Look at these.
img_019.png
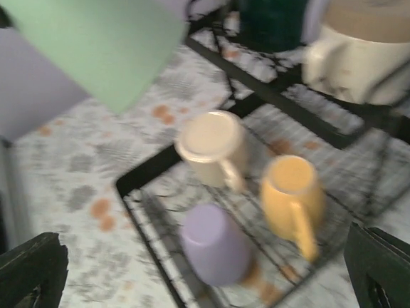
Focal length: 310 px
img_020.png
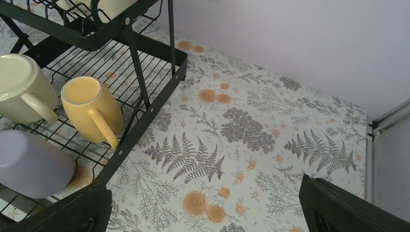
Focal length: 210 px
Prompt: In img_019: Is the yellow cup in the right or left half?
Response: right

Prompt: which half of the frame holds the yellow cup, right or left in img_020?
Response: left

